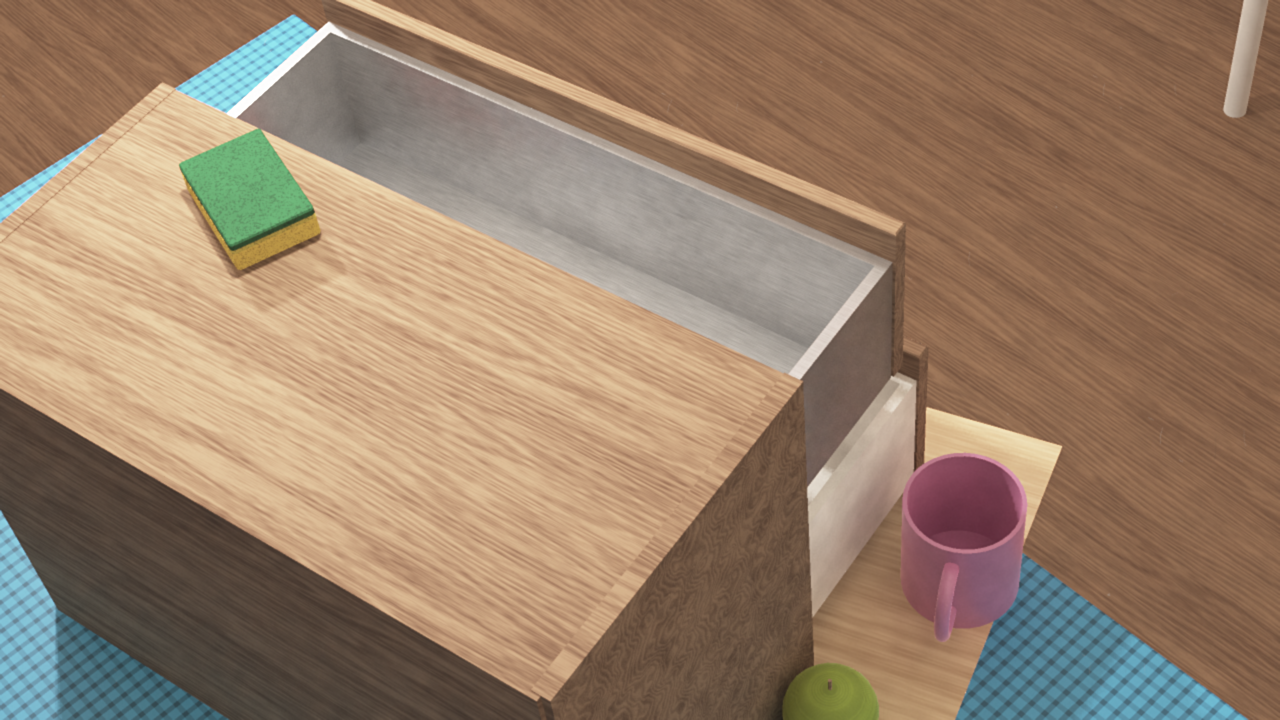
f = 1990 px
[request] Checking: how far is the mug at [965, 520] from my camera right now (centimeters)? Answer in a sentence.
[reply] The depth is 141 centimetres.
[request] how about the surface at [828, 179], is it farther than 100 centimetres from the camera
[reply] yes
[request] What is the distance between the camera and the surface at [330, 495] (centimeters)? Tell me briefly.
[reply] Roughly 110 centimetres.
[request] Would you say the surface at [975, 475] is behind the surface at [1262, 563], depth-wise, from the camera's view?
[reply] no
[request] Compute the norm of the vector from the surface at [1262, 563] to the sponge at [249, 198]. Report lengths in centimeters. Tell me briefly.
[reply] Somewhere around 130 centimetres.
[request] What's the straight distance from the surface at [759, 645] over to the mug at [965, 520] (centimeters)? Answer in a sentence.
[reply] It's about 24 centimetres.
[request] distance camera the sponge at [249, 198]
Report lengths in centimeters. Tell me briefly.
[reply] Approximately 122 centimetres.
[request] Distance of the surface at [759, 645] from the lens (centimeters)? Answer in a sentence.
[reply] It's 124 centimetres away.
